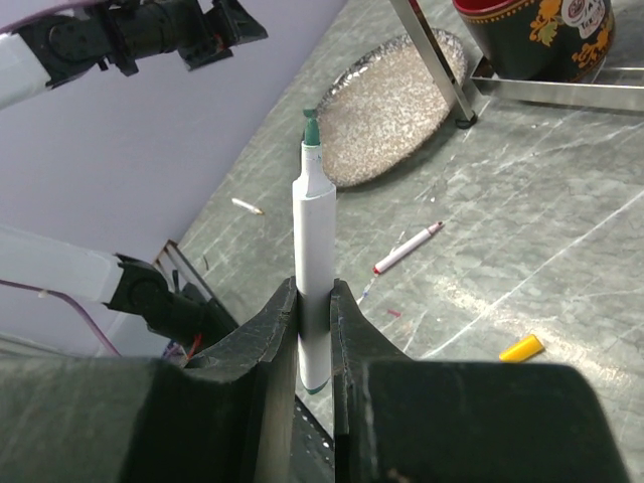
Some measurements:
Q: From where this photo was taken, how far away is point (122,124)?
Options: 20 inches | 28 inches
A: 28 inches
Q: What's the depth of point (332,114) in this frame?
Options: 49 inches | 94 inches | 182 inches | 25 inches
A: 25 inches
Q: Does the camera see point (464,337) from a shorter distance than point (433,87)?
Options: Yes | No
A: Yes
